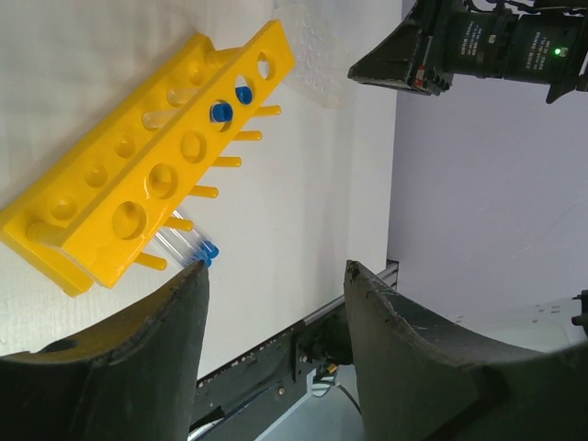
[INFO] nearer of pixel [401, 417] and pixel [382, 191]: Pixel [401, 417]
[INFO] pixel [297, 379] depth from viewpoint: 56.0 centimetres
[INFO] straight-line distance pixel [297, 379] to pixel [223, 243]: 26.4 centimetres
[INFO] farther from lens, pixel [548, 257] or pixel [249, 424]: Pixel [548, 257]
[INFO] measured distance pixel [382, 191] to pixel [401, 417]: 70.2 centimetres
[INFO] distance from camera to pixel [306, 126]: 51.4 centimetres
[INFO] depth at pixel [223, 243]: 41.0 centimetres
